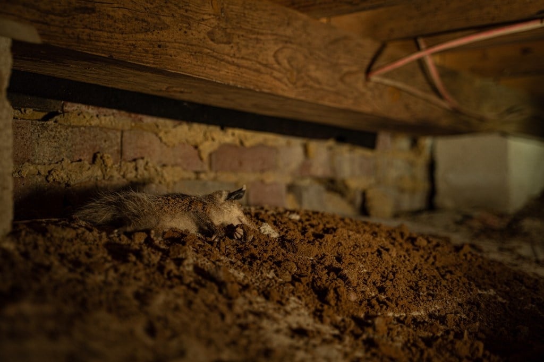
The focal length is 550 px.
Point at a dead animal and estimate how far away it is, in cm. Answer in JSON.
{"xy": [169, 213], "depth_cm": 94.0}
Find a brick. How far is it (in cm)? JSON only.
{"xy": [61, 142], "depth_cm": 105.8}
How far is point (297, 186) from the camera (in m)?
1.50
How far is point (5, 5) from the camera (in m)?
0.79
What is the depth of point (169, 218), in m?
0.94
